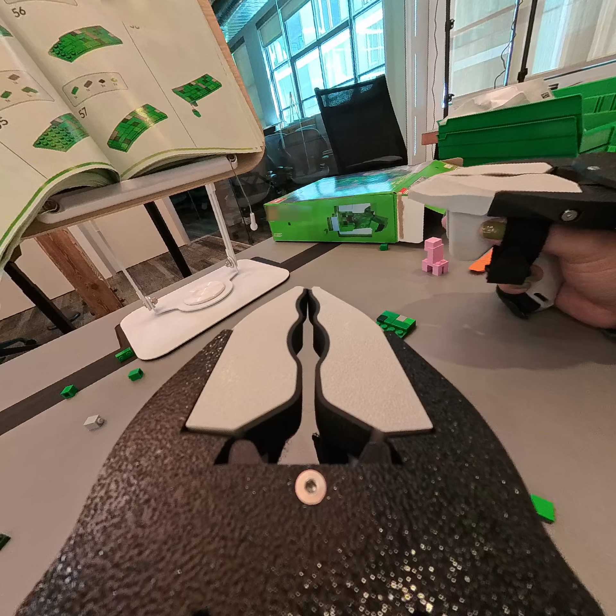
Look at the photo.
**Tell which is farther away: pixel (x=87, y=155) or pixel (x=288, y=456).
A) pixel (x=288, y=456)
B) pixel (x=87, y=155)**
B)

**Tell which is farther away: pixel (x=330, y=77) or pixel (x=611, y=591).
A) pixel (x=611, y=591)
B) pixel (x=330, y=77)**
B)

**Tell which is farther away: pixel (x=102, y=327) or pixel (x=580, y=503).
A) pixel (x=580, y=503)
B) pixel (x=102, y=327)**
B)

